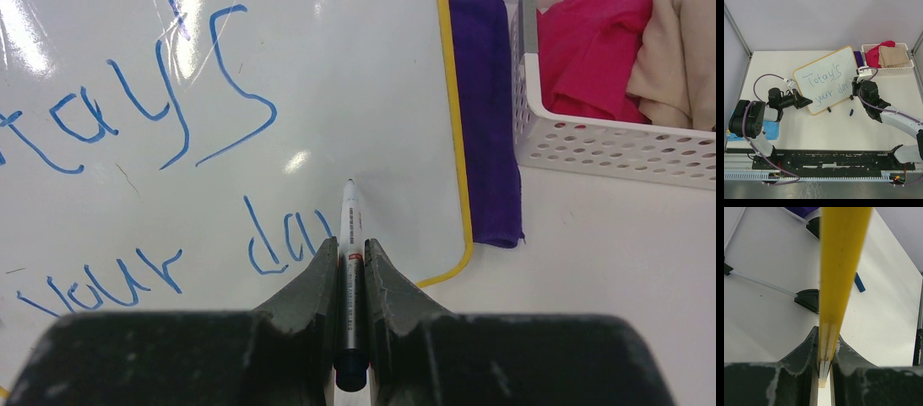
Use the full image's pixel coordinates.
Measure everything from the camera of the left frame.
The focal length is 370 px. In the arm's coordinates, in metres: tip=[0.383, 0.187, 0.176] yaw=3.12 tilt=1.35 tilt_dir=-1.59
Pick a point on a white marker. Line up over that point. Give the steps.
White marker: pixel (350, 253)
Spot straight below the gripper: (351, 245)
Offset right in the picture: about 0.000 m
Offset up in the picture: about -0.009 m
Picture right, in the arm's axes = (cos(yaw), sin(yaw)) = (cos(3.12), sin(3.12)) = (-1.000, 0.022)
Picture up, in the arm's axes = (-sin(yaw), cos(yaw)) = (-0.022, -1.000)
Move = offset right * picture right + offset up * picture up = 0.000 * (-1.000, 0.022) + (-0.009) * (-0.022, -1.000) = (0.000, 0.009) m
Target = tip + move = (0.383, 0.187) + (0.000, 0.009) = (0.383, 0.196) m
Distance to move = sqrt(0.000^2 + 0.009^2) = 0.009 m
Lined up already (within 0.02 m)? 0.009 < 0.02, so yes
